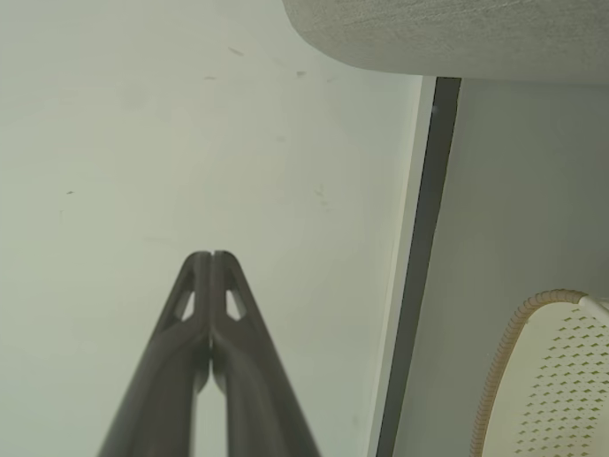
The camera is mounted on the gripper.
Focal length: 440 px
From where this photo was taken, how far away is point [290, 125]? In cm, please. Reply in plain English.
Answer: Point [290, 125] has a depth from the camera of 64.6 cm.
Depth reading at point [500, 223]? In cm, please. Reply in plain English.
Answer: Looking through the camera, point [500, 223] is about 66.7 cm away.
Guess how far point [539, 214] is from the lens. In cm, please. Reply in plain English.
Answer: From the lens, point [539, 214] is about 60.4 cm away.
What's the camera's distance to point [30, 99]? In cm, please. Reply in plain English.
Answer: Point [30, 99] is at a depth of 52.1 cm.
